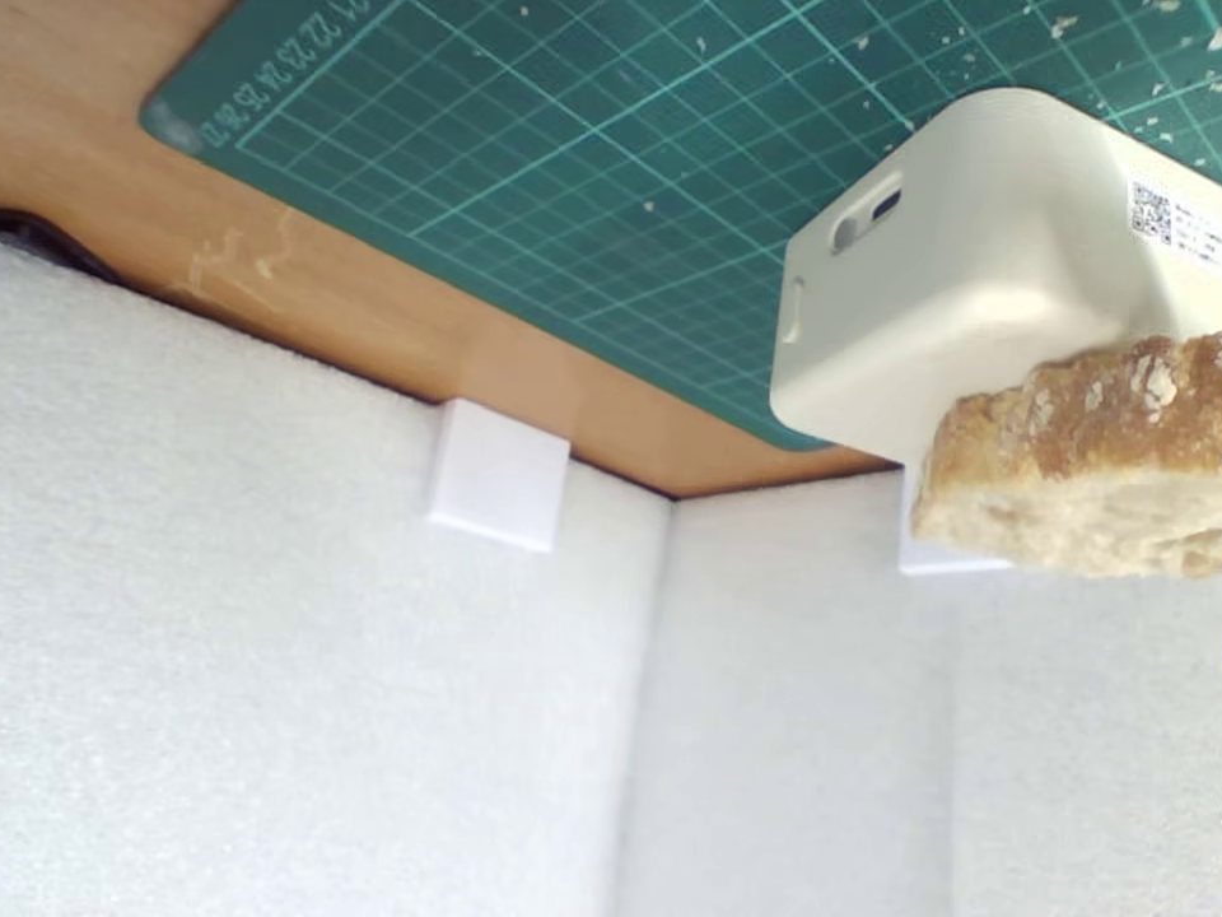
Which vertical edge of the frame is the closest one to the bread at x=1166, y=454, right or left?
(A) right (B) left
(A) right
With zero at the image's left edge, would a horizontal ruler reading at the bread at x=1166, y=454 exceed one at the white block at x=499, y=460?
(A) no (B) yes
(B) yes
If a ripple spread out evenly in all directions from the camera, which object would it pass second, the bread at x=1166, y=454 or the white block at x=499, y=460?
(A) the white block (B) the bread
(A) the white block
